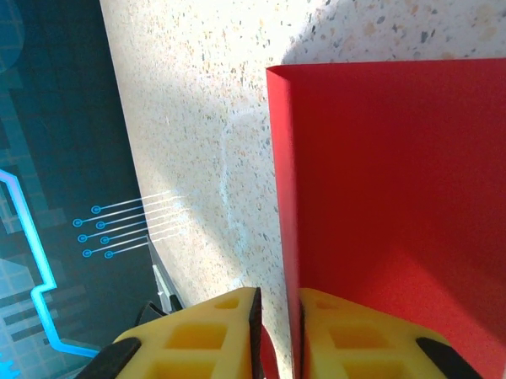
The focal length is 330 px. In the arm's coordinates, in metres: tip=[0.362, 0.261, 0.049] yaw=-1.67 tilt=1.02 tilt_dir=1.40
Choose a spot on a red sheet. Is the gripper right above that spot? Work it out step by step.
Red sheet: pixel (407, 160)
Going straight down, the gripper lands at: (366, 261)
Offset right in the picture ≈ 0.009 m
Offset up in the picture ≈ 0.038 m
Picture right, in the arm's axes = (cos(yaw), sin(yaw)) = (cos(-1.67), sin(-1.67)) = (-0.099, -0.995)
Picture up, in the arm's axes = (-sin(yaw), cos(yaw)) = (0.995, -0.099)
Move = offset right × picture right + offset up × picture up = 0.009 × (-0.099, -0.995) + 0.038 × (0.995, -0.099) = (0.037, -0.013) m
Target = tip + move = (0.362, 0.261) + (0.037, -0.013) = (0.399, 0.248) m
Length of the move = √(0.037² + (-0.013)²) = 0.039 m
Lined up (within 0.02 m)? 0.039 ≥ 0.02, so no
